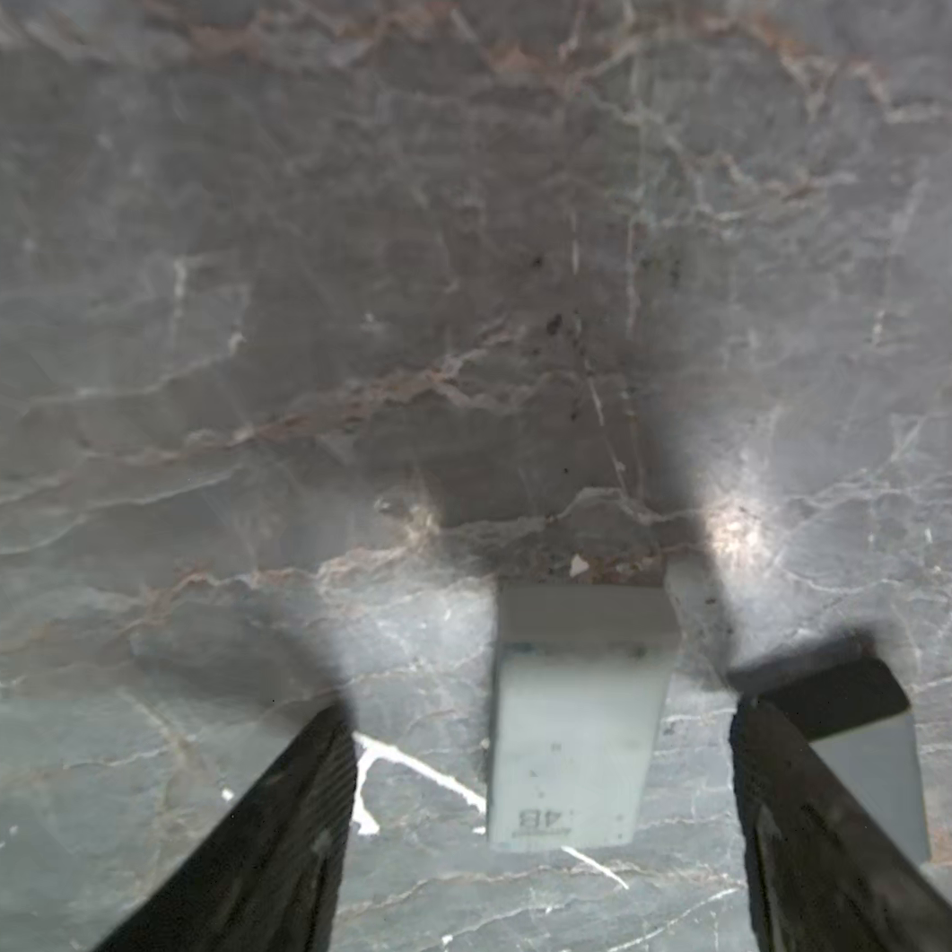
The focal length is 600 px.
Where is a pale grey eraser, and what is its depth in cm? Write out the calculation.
Pixel: (585, 654)
Edges: (494, 714), (659, 722)
Apparent size = √((659 − 494)² + (722 − 714)²) = 165 px
Physical size ≈ 2.4 cm
Distance from the camera = focal length × physical size ÷ apparent size = 600 × 2.4 ÷ 165 = 8.7 cm
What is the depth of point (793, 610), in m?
0.094
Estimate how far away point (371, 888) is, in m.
0.114
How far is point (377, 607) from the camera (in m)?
0.085
